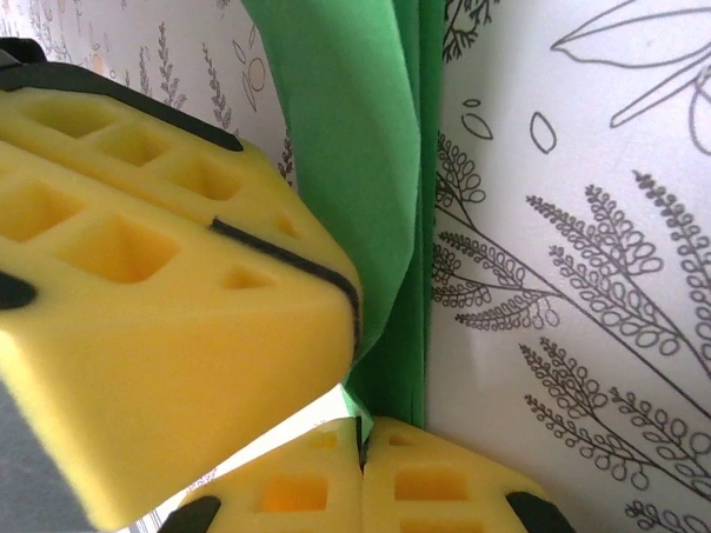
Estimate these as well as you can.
Q: Let me know the depth of the spot at pixel (400,381). In inches, please. Tell me briefly.
A: Close to 3.4 inches.
Q: Give me the depth of the spot at pixel (263,439). In inches, please. Tell me briefly.
A: 5.4 inches from the camera.
Q: What's the z-distance of the spot at pixel (352,268) from the camera in inches? Tell me briefly.
A: About 2.6 inches from the camera.
Q: The spot at pixel (305,437) — depth in inches? Tell me briefly.
A: 3.2 inches.
